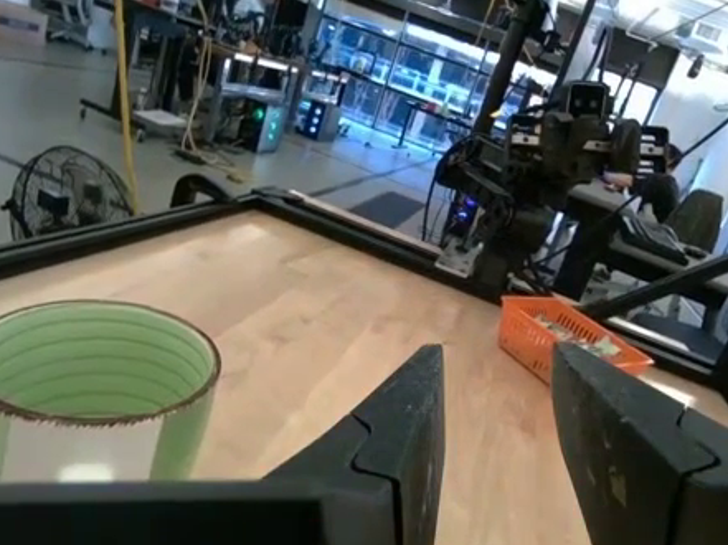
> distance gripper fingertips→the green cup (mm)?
219
